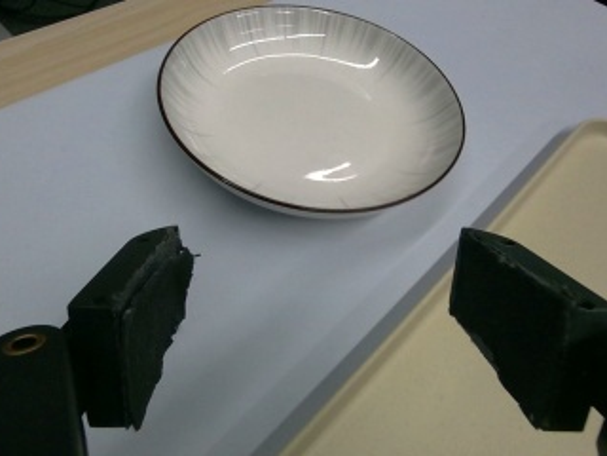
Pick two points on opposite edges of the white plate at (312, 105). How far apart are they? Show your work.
Real size: about 18.1 cm
Opposite edges: (160, 109), (461, 109)
Size in the image = 461 - 160 = 301 px
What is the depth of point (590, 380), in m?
0.07
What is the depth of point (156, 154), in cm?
24.7
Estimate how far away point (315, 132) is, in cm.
27.1
